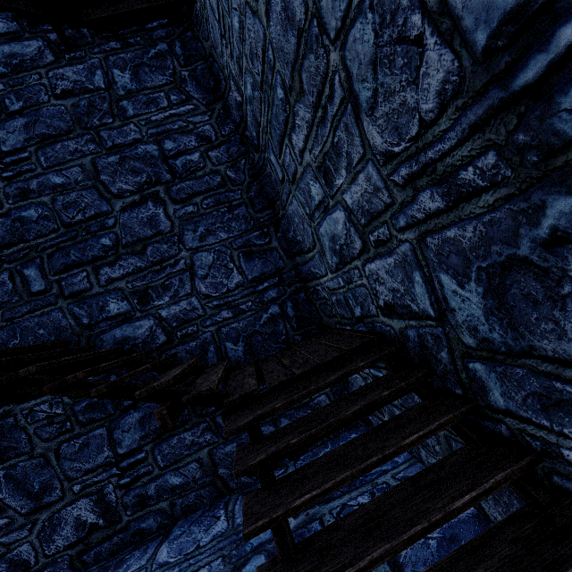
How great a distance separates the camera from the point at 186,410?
4480mm

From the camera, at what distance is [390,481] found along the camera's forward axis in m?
3.33

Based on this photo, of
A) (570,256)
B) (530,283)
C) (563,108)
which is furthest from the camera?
(530,283)

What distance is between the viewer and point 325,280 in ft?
13.3

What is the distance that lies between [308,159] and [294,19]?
109cm

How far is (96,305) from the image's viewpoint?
14.7ft

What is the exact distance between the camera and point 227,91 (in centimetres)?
488

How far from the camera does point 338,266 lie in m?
3.39

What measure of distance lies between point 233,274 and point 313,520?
3.46 m

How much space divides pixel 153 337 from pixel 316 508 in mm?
3281

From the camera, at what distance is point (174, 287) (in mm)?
4668

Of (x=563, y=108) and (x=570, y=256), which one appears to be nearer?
(x=563, y=108)

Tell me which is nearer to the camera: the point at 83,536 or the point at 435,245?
the point at 435,245

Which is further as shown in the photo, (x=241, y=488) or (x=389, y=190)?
(x=241, y=488)

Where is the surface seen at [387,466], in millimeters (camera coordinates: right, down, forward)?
(1273, 2259, 3588)

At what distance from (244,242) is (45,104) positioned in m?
3.98

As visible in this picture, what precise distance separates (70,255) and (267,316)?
327cm

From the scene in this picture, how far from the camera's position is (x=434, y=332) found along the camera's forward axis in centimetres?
211

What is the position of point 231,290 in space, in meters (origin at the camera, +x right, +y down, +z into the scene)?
(-0.90, 0.08, 4.79)

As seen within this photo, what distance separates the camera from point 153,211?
4762 mm

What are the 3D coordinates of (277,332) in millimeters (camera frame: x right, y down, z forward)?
(-143, 774, 4809)

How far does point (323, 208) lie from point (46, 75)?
17.8 feet

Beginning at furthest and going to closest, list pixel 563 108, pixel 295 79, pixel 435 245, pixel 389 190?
pixel 295 79 > pixel 389 190 > pixel 435 245 > pixel 563 108
